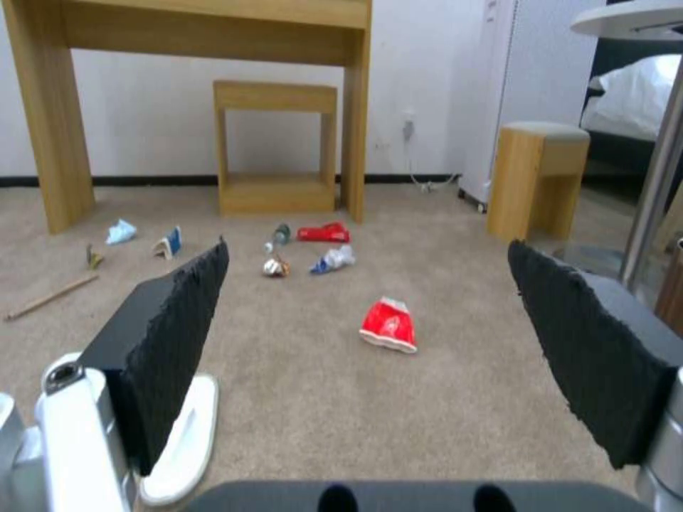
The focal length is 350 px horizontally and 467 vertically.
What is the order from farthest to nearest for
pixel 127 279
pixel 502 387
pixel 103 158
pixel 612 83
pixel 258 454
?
pixel 612 83 > pixel 103 158 > pixel 127 279 > pixel 502 387 > pixel 258 454

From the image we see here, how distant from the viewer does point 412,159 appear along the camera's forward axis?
7.786 ft

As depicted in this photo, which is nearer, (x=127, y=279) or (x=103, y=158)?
(x=127, y=279)

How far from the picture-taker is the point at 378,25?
6.859 feet

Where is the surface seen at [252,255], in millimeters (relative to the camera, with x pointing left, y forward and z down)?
(365, 1369, -1)

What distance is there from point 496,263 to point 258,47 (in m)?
1.39

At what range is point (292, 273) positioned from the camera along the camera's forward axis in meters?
1.27

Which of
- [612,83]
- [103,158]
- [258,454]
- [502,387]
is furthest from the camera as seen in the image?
[612,83]

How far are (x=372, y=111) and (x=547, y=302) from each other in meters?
2.25

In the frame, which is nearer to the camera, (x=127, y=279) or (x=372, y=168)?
(x=127, y=279)

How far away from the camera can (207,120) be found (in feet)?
6.62

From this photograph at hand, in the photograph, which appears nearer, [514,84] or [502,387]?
[502,387]

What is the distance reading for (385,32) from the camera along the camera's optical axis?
6.923 feet

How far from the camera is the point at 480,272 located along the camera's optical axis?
1.37m

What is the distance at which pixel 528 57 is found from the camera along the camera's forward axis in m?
1.74

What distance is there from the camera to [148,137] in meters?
1.97

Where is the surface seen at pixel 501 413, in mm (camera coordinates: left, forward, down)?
(-375, 800, 279)

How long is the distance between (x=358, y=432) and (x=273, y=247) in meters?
0.80

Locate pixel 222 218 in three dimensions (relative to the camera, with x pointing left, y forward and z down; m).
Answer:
(0.594, 1.674, -0.138)

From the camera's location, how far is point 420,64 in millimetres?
2209

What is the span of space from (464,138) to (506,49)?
71.6 cm

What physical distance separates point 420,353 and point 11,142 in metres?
2.26

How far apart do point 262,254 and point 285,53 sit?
2.865 ft
